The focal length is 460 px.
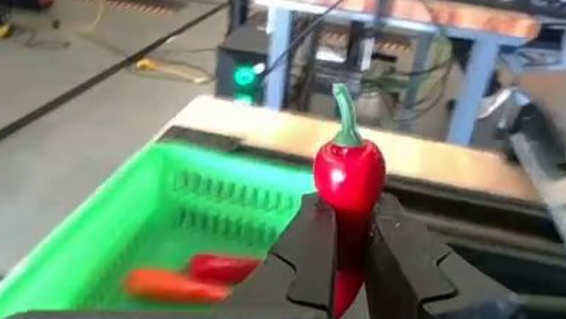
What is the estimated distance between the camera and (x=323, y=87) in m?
2.264

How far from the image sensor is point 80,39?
313.4 cm

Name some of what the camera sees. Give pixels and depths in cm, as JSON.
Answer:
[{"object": "small red pepper", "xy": [348, 175], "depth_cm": 9.4}, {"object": "green basket", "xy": [130, 252], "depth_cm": 25.4}]

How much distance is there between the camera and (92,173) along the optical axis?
184.1cm

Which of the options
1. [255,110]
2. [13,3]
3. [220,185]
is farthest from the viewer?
[13,3]

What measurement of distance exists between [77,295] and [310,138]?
24.9 cm

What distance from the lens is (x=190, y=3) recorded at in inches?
162.58

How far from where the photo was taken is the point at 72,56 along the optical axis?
2.877 meters

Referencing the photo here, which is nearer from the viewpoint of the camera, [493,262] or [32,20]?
[493,262]

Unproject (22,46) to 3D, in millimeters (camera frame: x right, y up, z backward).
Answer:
(-1628, 708, -2926)

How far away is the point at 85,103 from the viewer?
234.6 cm

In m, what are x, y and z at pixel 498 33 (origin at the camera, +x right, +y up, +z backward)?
(0.554, 0.323, -1.148)

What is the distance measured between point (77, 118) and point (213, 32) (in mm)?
1594

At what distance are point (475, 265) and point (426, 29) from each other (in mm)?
1037

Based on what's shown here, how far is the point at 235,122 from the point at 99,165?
1628 millimetres

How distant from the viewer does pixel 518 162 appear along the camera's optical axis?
0.414 metres

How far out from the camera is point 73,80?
2569mm

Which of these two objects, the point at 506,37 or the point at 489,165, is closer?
the point at 489,165
